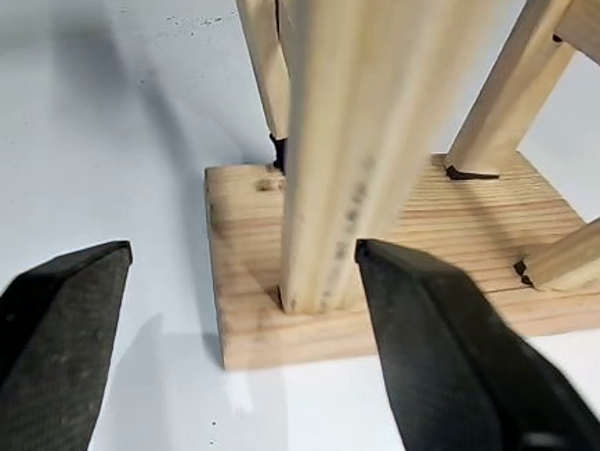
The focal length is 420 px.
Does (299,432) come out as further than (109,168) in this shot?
No

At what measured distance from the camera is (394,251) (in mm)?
93

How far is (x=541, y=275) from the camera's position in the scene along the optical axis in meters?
0.232

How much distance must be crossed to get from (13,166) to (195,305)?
0.182 metres

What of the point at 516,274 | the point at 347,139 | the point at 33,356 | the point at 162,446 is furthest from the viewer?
the point at 516,274

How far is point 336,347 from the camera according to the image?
0.687ft

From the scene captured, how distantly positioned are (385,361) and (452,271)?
0.084 feet

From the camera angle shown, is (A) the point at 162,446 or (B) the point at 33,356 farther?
(A) the point at 162,446

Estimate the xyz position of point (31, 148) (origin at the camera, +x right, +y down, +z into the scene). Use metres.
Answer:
(-0.203, -0.058, 0.300)

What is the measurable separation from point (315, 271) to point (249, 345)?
57 millimetres

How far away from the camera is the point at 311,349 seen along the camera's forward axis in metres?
0.206

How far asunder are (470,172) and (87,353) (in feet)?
0.890

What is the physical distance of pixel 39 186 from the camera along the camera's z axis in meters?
0.276

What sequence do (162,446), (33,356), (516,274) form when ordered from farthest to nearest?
(516,274), (162,446), (33,356)

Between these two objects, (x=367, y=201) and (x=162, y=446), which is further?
(x=162, y=446)

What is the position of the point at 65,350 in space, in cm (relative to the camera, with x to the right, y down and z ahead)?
(-3.9, 2.1, 6.7)

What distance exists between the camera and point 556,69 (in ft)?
0.788

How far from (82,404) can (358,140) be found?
0.273 feet

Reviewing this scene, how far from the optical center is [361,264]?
10.0 centimetres

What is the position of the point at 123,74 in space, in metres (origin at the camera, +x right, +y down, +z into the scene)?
(-0.164, -0.141, 0.377)

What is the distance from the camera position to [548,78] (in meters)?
0.243

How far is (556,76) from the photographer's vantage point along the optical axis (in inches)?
9.60

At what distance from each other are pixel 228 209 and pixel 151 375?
9.9 centimetres
